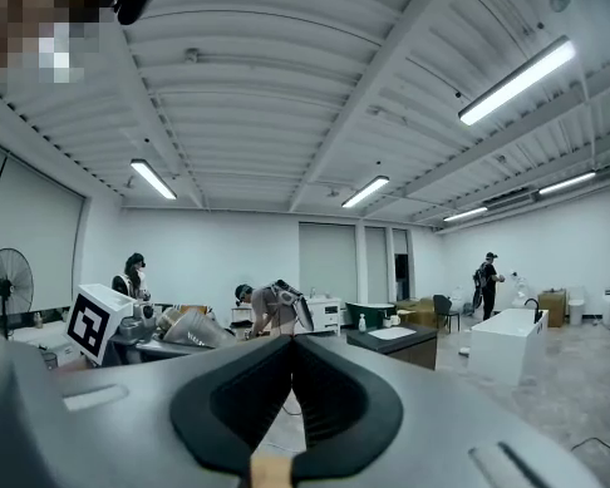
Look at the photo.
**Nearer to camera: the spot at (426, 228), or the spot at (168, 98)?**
The spot at (168, 98) is nearer the lens.

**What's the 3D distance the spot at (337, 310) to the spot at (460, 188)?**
Roughly 3.62 m.

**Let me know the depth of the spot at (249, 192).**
Estimated at 3.65 m.

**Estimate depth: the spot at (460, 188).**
About 3.24 m from the camera.

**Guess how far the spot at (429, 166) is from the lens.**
It's 2.64 m away.

